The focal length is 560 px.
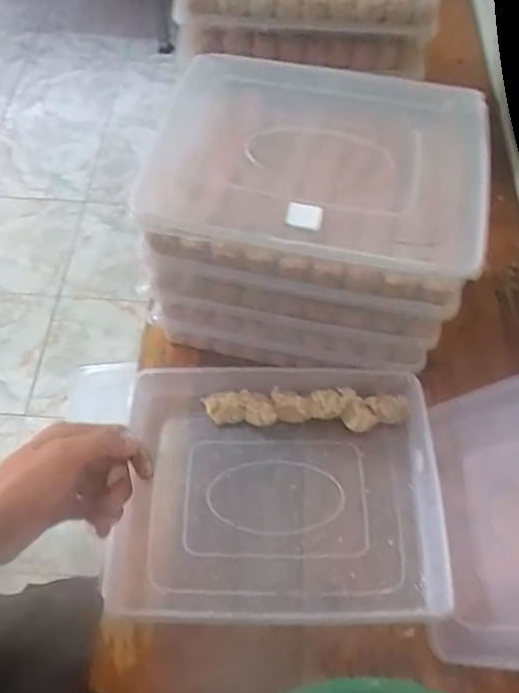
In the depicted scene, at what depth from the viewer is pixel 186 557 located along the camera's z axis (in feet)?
2.13

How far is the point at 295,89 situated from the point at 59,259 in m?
1.39

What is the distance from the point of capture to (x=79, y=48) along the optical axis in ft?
8.22

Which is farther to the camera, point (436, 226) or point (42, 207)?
point (42, 207)

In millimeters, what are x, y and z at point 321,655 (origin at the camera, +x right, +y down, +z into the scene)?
(67, 334, 609)

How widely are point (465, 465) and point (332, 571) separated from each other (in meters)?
0.20

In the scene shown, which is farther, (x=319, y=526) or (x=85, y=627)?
(x=319, y=526)

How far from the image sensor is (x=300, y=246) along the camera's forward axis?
0.55m

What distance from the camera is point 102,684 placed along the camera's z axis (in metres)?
0.59

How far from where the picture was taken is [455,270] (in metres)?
0.55

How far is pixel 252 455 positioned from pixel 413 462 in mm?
195

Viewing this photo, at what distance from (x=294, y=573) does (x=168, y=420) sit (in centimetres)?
24.5

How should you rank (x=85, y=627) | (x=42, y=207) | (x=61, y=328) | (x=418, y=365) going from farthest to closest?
(x=42, y=207), (x=61, y=328), (x=418, y=365), (x=85, y=627)

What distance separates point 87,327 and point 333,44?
118.5 cm

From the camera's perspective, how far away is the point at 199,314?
706 millimetres

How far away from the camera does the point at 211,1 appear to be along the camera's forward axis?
731mm

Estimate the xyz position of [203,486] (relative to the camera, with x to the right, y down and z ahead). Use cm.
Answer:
(-6.9, 17.2, 69.1)

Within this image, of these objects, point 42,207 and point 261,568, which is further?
point 42,207

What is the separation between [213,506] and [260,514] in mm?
58

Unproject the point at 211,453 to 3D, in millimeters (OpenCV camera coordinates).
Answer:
(-61, 135, 711)

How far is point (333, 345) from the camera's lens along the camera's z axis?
70.1cm

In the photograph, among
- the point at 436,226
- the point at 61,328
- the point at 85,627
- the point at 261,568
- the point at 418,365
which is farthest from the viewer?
the point at 61,328

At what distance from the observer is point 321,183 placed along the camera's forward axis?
631 mm
